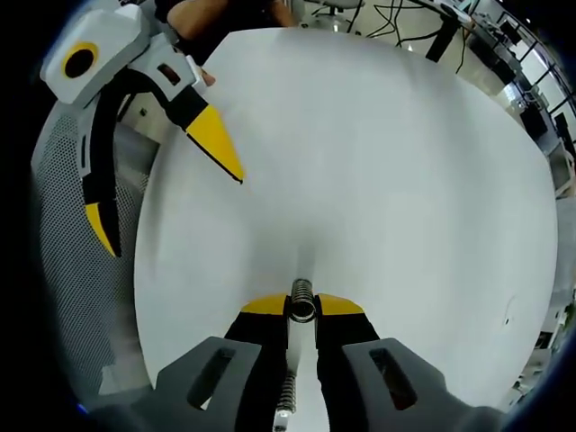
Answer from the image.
[request] I'd like the distance from the camera to the spring at (x=302, y=302). No need to be exact.
[reply] 0.10 meters.
